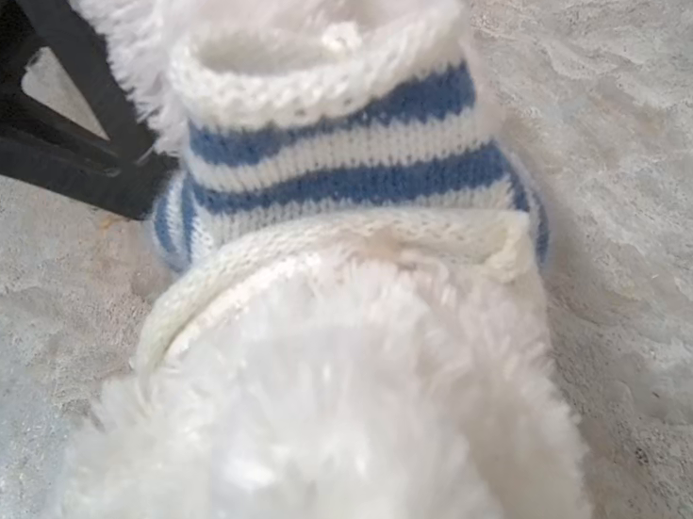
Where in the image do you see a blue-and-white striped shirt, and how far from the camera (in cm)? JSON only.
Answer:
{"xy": [338, 163], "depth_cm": 10.3}

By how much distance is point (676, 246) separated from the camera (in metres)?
0.328

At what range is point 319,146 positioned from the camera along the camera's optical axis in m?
0.101

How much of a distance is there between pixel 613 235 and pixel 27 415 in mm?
286

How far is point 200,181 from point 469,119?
47mm

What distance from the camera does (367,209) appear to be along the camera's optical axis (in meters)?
0.109

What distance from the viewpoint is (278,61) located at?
99 mm

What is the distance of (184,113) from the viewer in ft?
0.368

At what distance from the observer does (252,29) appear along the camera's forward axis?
10.1 cm

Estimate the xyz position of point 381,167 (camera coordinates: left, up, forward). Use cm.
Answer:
(-0.5, 1.4, 10.6)

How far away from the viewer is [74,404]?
26.6 centimetres

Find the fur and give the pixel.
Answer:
(321,467)

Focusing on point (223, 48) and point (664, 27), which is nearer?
point (223, 48)

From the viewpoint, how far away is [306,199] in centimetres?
10.6

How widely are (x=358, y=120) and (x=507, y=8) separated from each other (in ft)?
1.200

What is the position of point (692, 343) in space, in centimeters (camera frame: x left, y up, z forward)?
(-16.0, -3.7, 30.0)

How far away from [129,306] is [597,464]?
0.214 m
